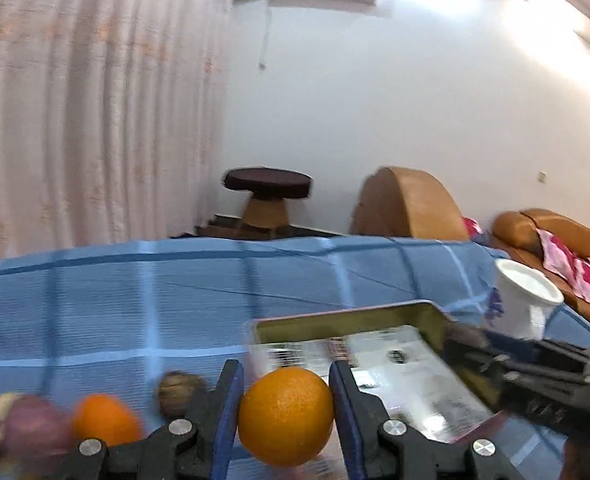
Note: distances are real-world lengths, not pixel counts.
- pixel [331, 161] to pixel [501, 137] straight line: 1.541 m
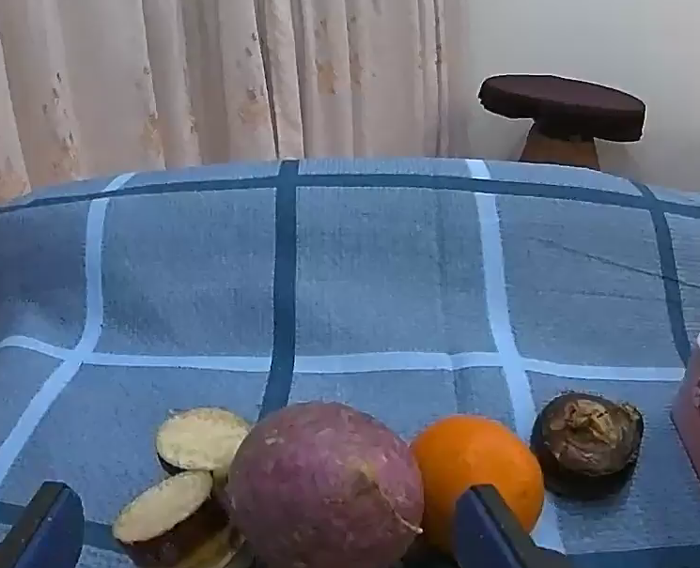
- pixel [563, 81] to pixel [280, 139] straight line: 1.281 m
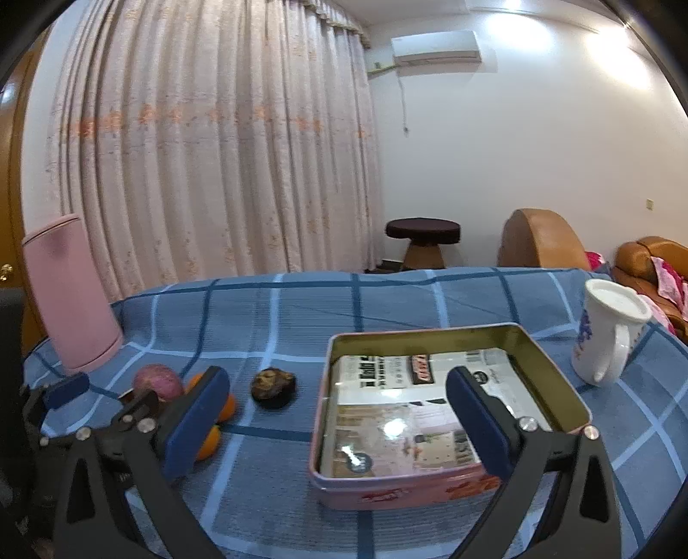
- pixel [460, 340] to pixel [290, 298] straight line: 0.210 m
